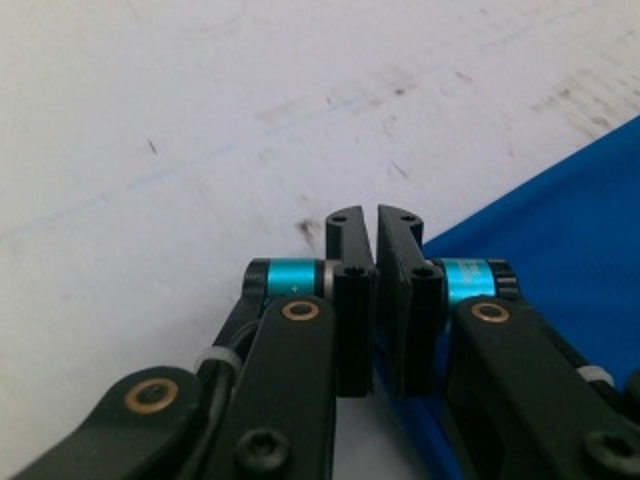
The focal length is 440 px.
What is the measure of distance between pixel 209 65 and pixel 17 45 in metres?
0.070

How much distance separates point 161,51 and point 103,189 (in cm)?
6.9

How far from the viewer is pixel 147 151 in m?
0.143

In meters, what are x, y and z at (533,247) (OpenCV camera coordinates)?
(0.066, 0.002, 0.131)

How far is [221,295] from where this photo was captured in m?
0.120

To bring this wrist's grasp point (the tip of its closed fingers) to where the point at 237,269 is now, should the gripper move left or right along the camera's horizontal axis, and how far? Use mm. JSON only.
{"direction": "left", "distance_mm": 37}

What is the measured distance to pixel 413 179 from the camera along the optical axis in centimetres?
15.0

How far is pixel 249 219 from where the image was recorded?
0.134 m

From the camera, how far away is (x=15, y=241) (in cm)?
12.2

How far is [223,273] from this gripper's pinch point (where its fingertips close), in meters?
0.043

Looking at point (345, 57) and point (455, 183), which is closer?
point (455, 183)

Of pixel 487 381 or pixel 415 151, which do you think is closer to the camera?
pixel 487 381

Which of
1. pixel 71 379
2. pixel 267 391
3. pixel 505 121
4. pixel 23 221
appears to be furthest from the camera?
pixel 505 121

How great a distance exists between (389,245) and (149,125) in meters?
0.101

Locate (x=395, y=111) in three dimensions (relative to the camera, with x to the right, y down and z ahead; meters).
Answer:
(0.029, -0.050, 0.167)

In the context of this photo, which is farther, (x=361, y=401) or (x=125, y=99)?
(x=125, y=99)

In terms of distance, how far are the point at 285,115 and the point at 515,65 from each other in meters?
0.110

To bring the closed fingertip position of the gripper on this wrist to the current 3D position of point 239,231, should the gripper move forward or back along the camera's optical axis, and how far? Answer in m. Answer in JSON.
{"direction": "forward", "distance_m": 0.020}

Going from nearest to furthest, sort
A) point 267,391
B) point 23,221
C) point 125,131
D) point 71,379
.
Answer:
point 267,391, point 71,379, point 23,221, point 125,131

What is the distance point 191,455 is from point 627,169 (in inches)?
7.13

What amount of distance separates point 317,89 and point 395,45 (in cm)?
4.8

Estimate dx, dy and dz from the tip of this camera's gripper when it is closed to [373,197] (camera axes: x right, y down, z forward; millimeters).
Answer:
(5, -16, 33)

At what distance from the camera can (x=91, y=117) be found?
0.149 metres

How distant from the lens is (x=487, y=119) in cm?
17.0

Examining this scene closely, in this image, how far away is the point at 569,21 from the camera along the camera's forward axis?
0.218 meters

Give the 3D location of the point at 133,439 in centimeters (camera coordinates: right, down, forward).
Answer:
(-2.2, 2.4, 5.2)

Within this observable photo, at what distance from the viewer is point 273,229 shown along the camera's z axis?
13.3 cm
